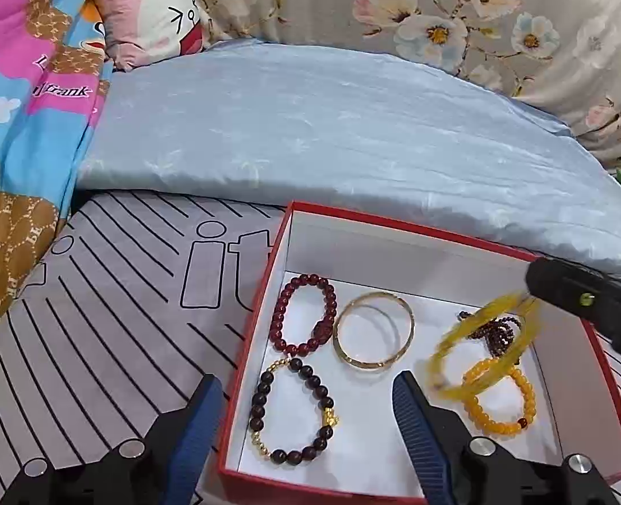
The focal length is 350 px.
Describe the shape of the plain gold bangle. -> It is a round ring.
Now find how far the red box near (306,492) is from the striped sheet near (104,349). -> 16.5 cm
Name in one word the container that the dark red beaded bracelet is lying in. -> Box
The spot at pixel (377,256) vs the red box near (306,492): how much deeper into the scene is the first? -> 16.0 cm
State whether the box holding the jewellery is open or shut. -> The box is open.
